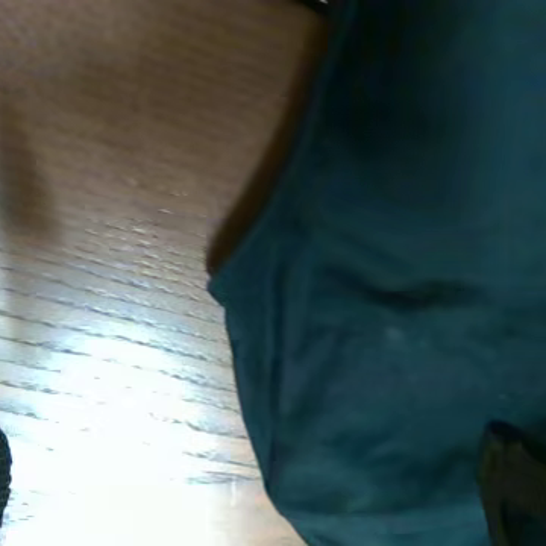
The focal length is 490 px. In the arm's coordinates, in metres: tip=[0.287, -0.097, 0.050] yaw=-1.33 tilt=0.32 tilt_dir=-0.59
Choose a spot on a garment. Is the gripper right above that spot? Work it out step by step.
Garment: at (464, 281)
Spot straight below the gripper: (184, 333)
Gap right in the image ≈ 0.098 m
Gap up in the image ≈ 0.012 m
Image right, in the arm's axes = (cos(yaw), sin(yaw)) = (cos(-1.33), sin(-1.33)) = (0.238, -0.971)
Image up, in the arm's axes = (-sin(yaw), cos(yaw)) = (0.971, 0.238)
Move = gap right × image right + gap up × image up = 0.098 × (0.238, -0.971) + 0.012 × (0.971, 0.238) = (0.035, -0.092) m
Goal = tip + move = (0.287, -0.097) + (0.035, -0.092) = (0.322, -0.189) m
Distance to move = √(0.035² + (-0.092)²) = 0.098 m
Lined up (within 0.02 m)? 0.098 ≥ 0.02, so no
